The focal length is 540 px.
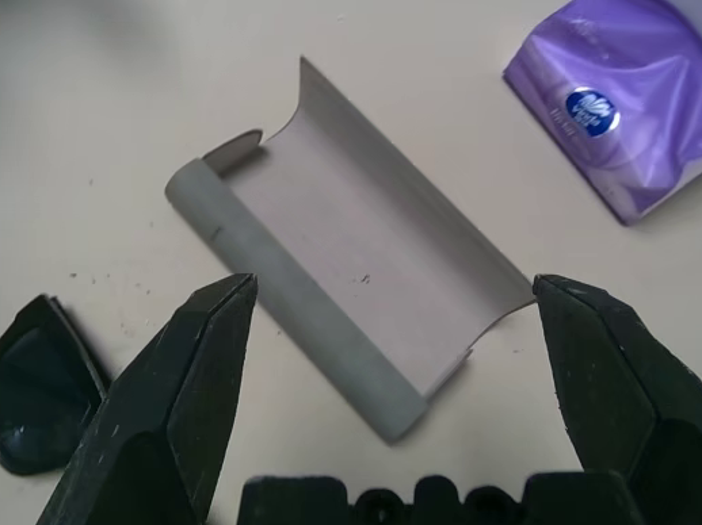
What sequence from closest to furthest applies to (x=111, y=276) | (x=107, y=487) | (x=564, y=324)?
(x=107, y=487) < (x=564, y=324) < (x=111, y=276)

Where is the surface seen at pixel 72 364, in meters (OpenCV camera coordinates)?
(-0.107, 0.040, 0.203)

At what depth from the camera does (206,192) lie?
0.758 feet

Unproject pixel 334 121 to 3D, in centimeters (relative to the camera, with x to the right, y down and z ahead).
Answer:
(-0.8, -6.8, 25.1)

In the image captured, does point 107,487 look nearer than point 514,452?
Yes

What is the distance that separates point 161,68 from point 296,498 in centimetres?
27.1

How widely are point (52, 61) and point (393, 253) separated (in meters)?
0.202

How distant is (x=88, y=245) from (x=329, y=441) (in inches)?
5.51

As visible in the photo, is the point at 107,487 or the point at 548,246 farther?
the point at 548,246

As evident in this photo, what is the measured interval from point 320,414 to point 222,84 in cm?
17.8

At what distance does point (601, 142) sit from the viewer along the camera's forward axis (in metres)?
0.275

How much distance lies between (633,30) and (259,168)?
202 millimetres

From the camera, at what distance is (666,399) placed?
0.259 ft

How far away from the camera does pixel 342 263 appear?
259 millimetres

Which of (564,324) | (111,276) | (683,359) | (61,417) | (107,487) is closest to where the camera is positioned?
(107,487)

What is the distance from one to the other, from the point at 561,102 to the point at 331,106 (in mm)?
129

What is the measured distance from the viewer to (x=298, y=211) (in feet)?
0.863

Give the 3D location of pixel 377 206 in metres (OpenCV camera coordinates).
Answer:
(0.014, -0.029, 0.270)

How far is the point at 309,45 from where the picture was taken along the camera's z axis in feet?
0.992

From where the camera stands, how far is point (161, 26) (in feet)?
0.942

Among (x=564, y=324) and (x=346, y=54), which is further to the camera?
(x=346, y=54)

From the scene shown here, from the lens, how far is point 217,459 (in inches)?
3.83

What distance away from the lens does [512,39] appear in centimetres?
33.4
